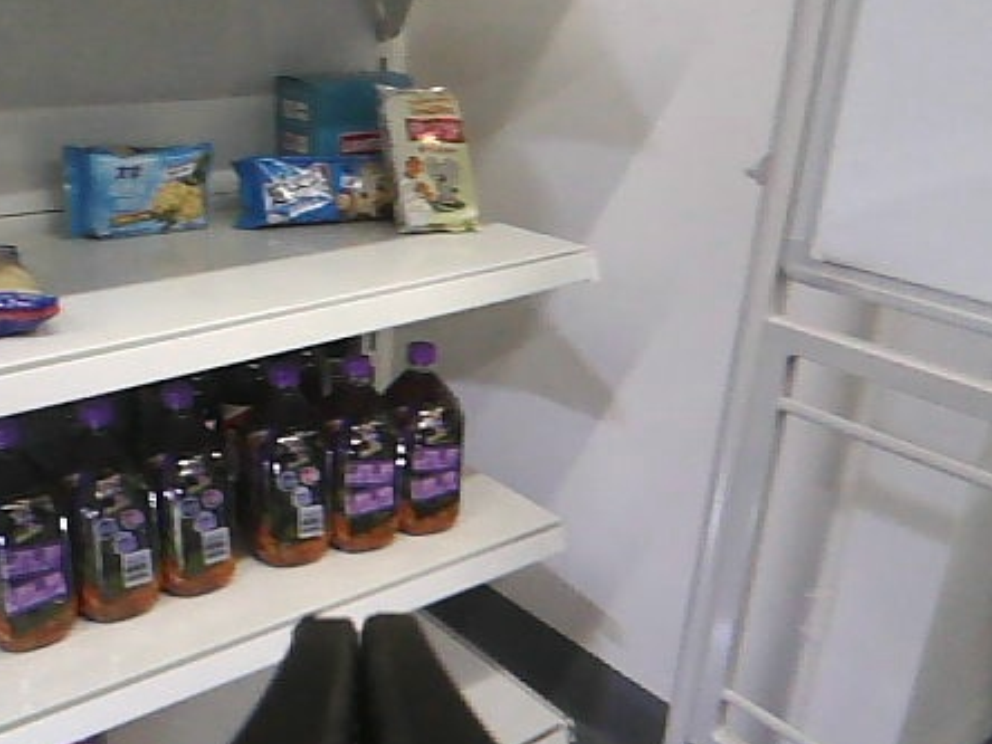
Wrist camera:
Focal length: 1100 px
<question>What are the camera-frame x, y, z coordinates of the biscuit packet, in m? The axes are x right, y down, z forward.</question>
<answer>(0.056, -0.289, 1.099)</answer>
